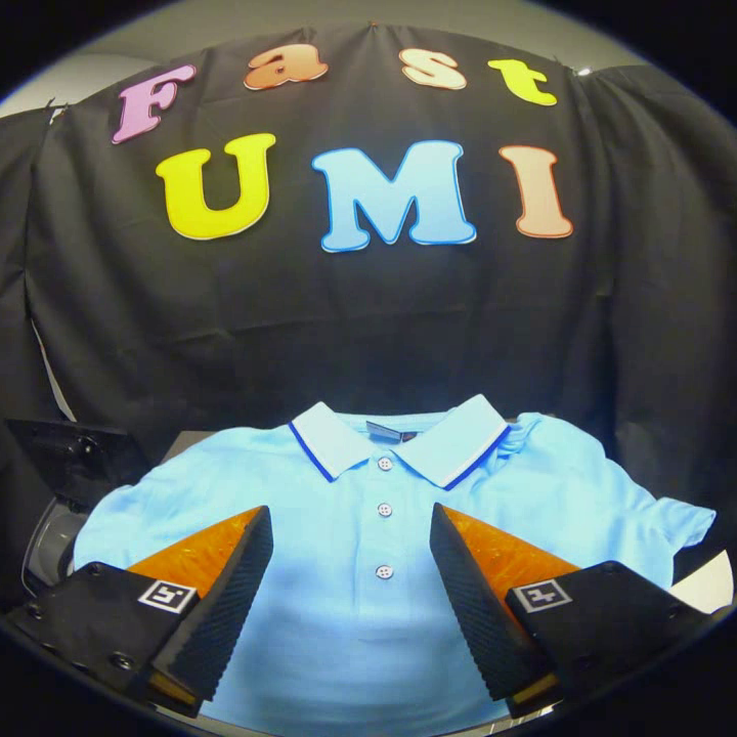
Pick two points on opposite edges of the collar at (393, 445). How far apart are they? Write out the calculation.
Physical size ≈ 14.9 cm
Endpoints: (304, 450), (498, 440)
Apparent size = √((498 - 304)² + (450 - 440)²) = 194 px
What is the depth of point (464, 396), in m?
0.880
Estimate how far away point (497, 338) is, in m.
0.789
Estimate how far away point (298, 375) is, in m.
0.880
